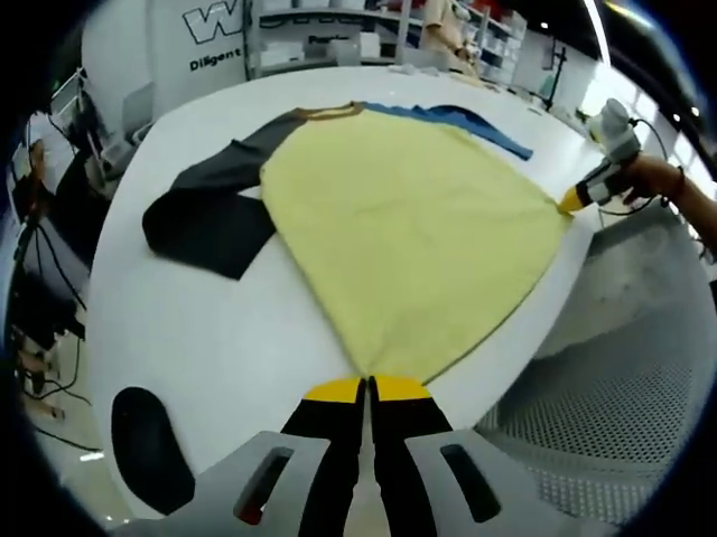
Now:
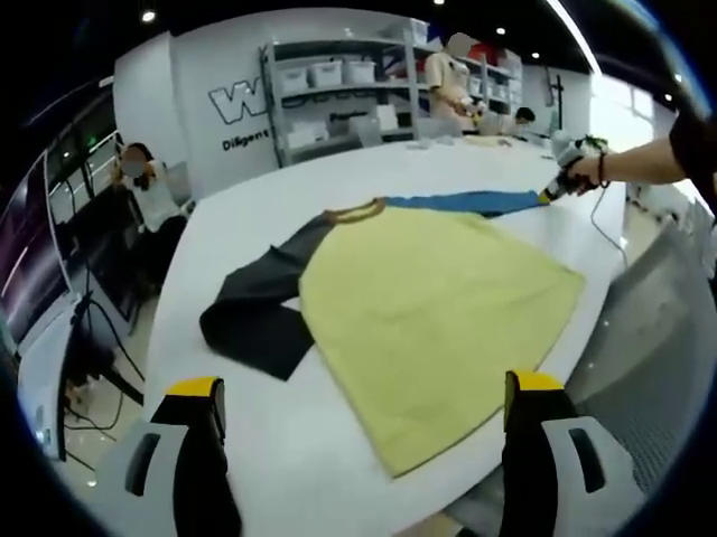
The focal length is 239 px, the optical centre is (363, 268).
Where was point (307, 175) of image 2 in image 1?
[278, 84]
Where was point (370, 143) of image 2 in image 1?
[347, 64]
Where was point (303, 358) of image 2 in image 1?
[259, 252]
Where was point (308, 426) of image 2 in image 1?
[265, 337]
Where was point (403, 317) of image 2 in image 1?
[382, 208]
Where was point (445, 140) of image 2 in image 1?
[430, 71]
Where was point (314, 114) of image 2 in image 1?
[292, 35]
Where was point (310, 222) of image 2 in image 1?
[279, 117]
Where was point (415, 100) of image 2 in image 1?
[403, 33]
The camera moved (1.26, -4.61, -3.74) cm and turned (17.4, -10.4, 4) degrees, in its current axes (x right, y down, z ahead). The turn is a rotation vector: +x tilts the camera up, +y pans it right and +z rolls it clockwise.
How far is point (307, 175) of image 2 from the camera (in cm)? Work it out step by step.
In image 1: (278, 84)
Lens distortion: too large to triangulate
Depth ≈ 82.3 cm
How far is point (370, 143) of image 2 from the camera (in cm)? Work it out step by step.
In image 1: (347, 64)
Lens distortion: too large to triangulate
Depth ≈ 196.4 cm
